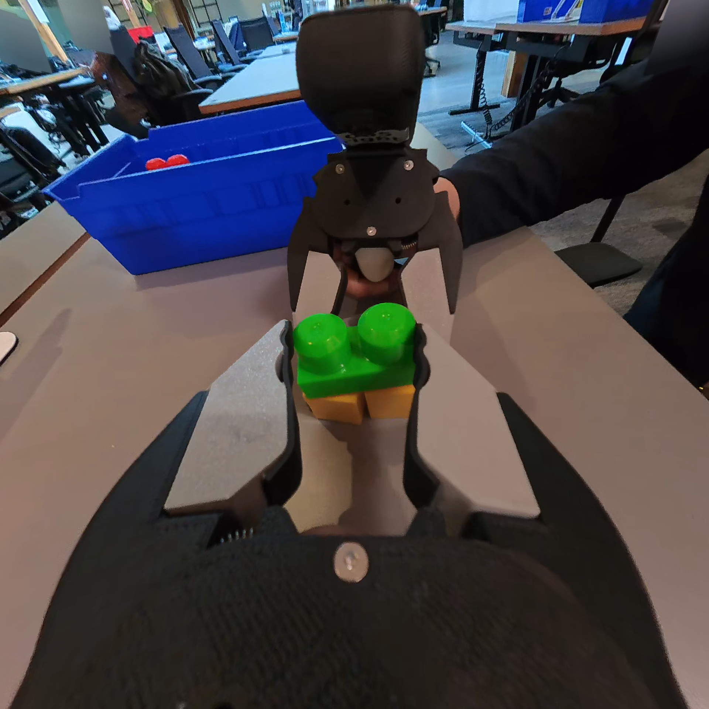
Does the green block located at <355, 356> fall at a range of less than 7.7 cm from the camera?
No.
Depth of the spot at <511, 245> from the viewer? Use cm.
30 cm.
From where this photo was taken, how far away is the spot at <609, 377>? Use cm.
20 cm.
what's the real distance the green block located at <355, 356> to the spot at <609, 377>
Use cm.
17 cm.
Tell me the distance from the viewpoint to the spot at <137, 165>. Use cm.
41 cm.
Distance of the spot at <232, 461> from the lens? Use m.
0.07 m.
